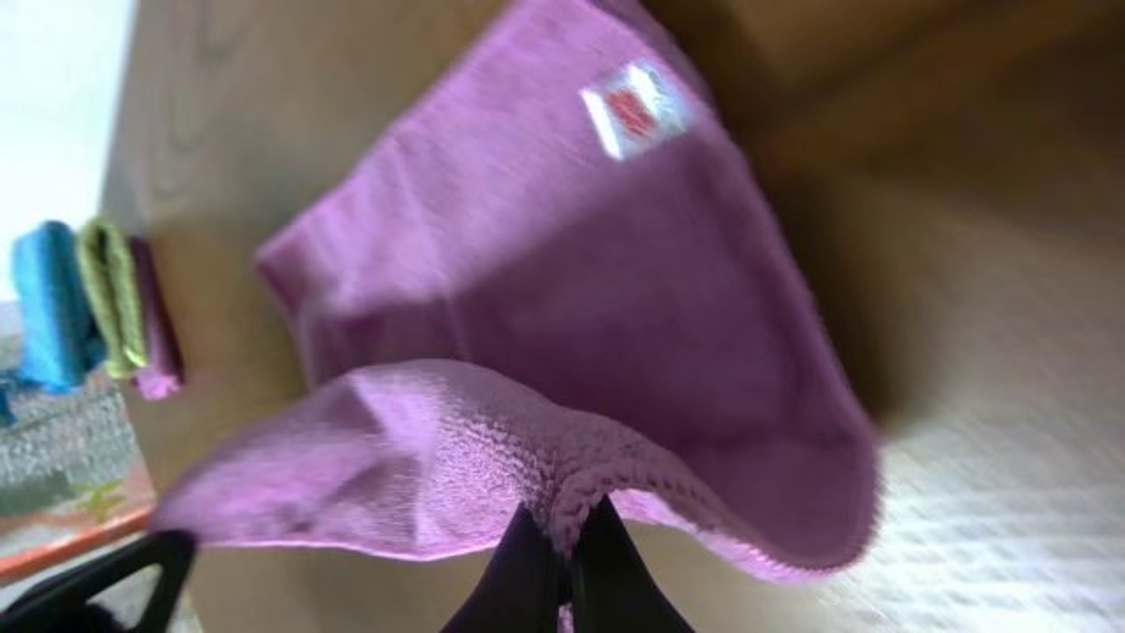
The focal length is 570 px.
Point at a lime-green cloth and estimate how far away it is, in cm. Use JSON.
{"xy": [108, 266], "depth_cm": 53.0}
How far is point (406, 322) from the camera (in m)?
0.25
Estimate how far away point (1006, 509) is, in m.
0.12
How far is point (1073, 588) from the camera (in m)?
0.12
